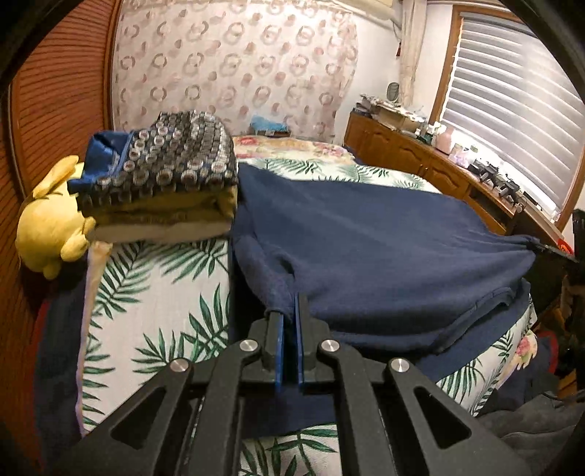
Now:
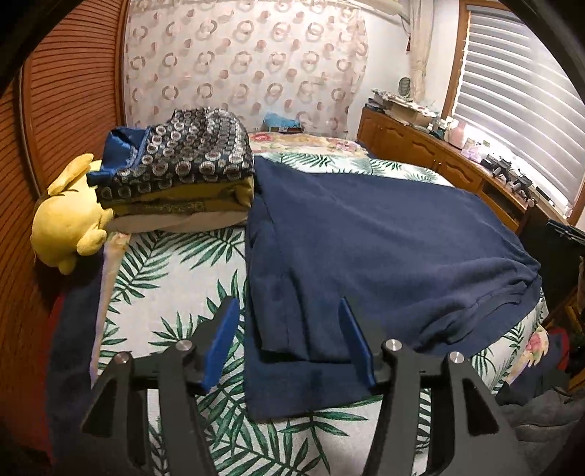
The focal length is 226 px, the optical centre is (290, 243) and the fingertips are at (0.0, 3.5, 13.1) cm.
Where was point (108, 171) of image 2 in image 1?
[89, 179]
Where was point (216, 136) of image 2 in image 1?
[200, 142]
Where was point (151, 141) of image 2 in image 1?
[134, 146]
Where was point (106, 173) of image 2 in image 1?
[87, 181]
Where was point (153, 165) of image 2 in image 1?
[134, 173]
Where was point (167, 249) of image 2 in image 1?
[149, 260]
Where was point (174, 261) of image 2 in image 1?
[156, 273]
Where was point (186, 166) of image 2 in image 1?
[167, 175]
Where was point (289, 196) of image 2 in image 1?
[274, 205]
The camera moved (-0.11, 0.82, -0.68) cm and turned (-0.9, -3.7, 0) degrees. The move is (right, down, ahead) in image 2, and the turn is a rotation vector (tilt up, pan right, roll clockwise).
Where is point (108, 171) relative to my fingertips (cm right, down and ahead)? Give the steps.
Same point in image 1: (89, 179)
Lens distortion: too large to triangulate
Depth by eye ≈ 16.2 cm
Right of the camera ≈ -18.2 cm
Down from the camera ≈ -7.1 cm
From the fingertips = (right, down, depth) - fingertips = (-18.2, -7.1, 16.2) - (0.0, 3.5, 13.1) = (-18.2, -10.6, 3.1) cm
Between the fingers? no
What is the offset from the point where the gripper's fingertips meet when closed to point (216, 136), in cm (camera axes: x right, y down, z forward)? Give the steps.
Same point in image 1: (200, 142)
Lens distortion: too large to triangulate
Depth by eye ≈ 25.8 cm
Right of the camera ≈ -9.6 cm
Down from the camera ≈ -13.9 cm
From the fingertips = (right, down, depth) - fingertips = (-9.6, -13.9, 25.8) - (0.0, 3.5, 13.1) = (-9.6, -17.4, 12.7) cm
Between the fingers? no
